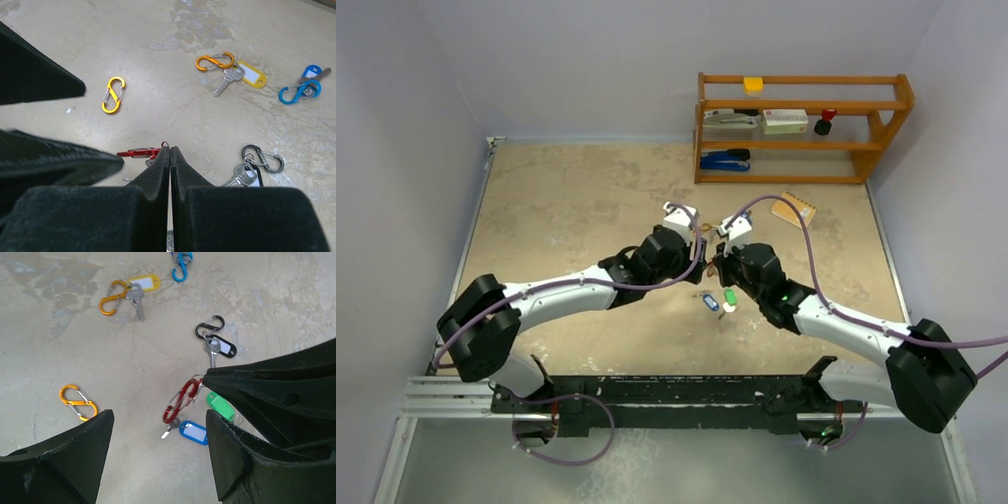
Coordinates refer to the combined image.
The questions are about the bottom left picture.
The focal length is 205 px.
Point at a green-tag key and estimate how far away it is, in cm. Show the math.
Position in the image: (219, 404)
Opposite edges: (207, 396), (234, 415)
Span in pixels = sqrt((234 - 207)**2 + (415 - 396)**2) = 33 px
Physical span ~ 4.7 cm
Depth = focal length * physical span / span in pixels = 205 * 4.7 / 33 = 29.2 cm
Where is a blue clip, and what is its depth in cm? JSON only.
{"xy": [181, 265], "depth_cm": 29.7}
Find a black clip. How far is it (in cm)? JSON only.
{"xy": [210, 326], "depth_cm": 29.5}
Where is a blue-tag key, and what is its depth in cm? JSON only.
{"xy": [193, 432], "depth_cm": 26.7}
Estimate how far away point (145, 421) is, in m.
0.258
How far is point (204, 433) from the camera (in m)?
0.270
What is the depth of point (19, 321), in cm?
24.1
